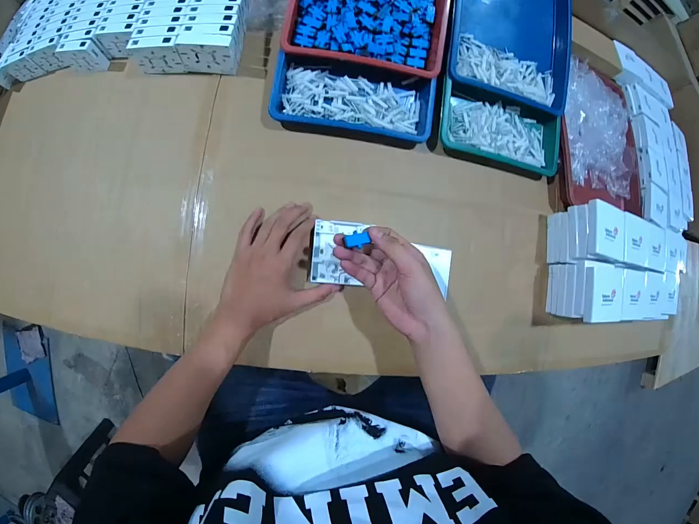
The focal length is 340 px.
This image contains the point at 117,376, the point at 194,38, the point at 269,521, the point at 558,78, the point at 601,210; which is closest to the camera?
the point at 269,521

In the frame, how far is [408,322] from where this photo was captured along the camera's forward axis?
384 mm

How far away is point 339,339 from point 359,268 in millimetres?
131

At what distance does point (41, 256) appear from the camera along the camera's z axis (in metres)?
0.408

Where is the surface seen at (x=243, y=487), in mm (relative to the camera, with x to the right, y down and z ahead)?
(-92, 201, 238)

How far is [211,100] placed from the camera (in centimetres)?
45.3

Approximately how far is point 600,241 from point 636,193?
307 mm

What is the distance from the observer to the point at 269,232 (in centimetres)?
43.1

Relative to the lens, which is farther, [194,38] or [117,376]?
[117,376]

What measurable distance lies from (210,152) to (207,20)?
21.2 centimetres

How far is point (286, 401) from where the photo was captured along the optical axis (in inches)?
16.91

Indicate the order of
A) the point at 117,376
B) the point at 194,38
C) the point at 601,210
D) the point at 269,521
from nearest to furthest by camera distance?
the point at 269,521 < the point at 194,38 < the point at 601,210 < the point at 117,376

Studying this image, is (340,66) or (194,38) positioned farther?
(340,66)

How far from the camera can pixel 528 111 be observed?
1.663ft

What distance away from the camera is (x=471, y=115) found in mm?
490

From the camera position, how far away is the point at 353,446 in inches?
13.90

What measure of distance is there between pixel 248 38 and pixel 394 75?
25.7 cm

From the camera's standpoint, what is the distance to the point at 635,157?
0.525 m

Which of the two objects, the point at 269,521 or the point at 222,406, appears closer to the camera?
the point at 269,521

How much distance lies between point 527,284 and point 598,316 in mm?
145

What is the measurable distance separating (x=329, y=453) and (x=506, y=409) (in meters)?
1.342

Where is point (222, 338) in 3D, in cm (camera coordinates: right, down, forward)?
(-15.4, 9.4, 38.1)

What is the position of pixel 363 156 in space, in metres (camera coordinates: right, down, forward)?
(0.023, -0.158, 0.488)
